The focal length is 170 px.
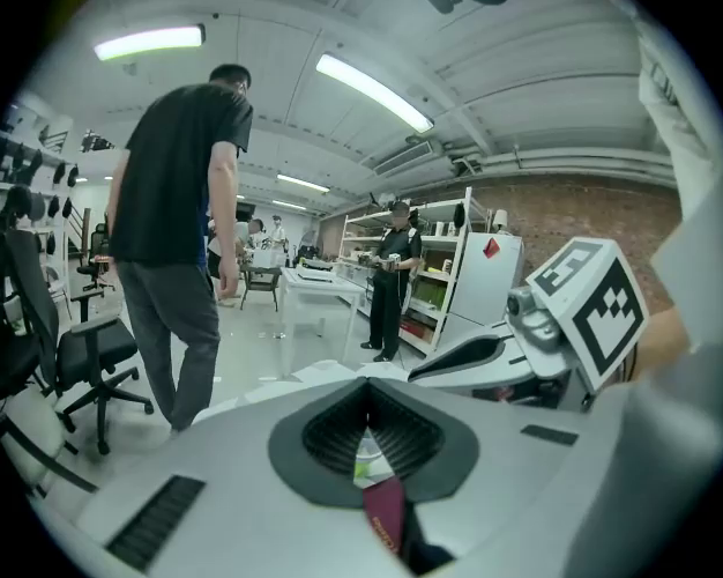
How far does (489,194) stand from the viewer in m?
1.842

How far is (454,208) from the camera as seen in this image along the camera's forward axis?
1733 millimetres

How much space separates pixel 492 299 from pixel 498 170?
5.274ft

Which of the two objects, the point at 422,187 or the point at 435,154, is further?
the point at 422,187

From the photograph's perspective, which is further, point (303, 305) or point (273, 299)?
point (273, 299)

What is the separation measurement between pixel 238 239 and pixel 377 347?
8.005 ft

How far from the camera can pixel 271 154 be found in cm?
285.7

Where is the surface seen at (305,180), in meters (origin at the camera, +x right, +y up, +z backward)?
(-1.223, 2.367, -3.371)

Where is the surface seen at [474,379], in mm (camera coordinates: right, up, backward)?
(86, -69, -110)

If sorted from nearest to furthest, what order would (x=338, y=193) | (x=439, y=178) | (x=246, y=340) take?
(x=246, y=340) < (x=439, y=178) < (x=338, y=193)

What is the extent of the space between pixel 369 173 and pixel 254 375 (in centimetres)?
392.0

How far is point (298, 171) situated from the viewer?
3633 mm

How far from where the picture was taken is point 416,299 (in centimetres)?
225.3

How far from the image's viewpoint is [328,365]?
1.437 feet

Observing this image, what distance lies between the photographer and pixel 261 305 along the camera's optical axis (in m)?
2.611

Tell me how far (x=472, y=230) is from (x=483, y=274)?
95.5cm

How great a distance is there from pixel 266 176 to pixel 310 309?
4213mm

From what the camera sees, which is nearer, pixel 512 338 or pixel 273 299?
pixel 512 338

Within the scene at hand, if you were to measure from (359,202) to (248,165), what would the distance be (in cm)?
301.9

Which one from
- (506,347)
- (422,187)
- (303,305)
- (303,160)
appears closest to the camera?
(506,347)

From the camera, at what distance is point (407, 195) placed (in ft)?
10.231

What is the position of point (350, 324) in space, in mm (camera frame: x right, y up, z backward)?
(-92, -294, -1427)

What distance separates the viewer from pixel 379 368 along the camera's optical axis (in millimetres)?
477
